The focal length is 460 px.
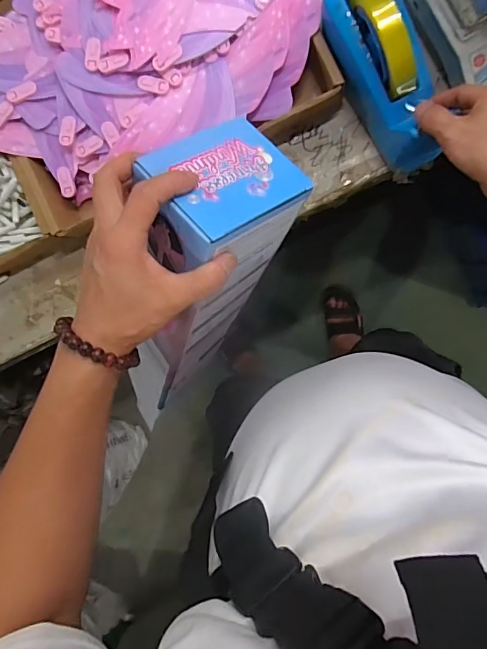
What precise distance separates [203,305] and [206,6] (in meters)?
0.35

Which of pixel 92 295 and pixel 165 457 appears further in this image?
pixel 165 457

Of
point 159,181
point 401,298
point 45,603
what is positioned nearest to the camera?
point 159,181

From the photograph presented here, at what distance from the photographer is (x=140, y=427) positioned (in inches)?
54.35

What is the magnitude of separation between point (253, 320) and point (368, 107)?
33.37 inches

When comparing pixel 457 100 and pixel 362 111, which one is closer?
pixel 457 100

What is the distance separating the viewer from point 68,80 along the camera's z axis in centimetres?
51.6

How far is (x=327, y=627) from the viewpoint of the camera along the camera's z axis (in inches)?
7.99

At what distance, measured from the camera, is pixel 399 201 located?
114.9cm

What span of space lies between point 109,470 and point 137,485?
147 mm

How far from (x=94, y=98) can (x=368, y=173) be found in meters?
0.33

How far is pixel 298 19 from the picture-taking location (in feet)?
1.53

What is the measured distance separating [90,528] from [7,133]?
1.516 feet

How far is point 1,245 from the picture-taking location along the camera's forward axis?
22.93 inches

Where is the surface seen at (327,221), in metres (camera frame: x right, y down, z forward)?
(0.224, -0.278, 1.218)

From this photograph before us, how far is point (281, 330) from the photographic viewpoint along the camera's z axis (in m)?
1.29

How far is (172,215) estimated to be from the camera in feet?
0.99

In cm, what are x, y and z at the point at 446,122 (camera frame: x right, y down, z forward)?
(17.1, -17.1, 37.7)

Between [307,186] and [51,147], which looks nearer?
[307,186]

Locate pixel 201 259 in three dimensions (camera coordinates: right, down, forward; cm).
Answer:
(-2.8, -4.4, 30.6)

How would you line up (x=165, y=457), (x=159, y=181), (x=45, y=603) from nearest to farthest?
(x=159, y=181), (x=45, y=603), (x=165, y=457)

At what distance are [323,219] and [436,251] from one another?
29.7cm

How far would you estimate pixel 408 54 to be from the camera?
0.41m
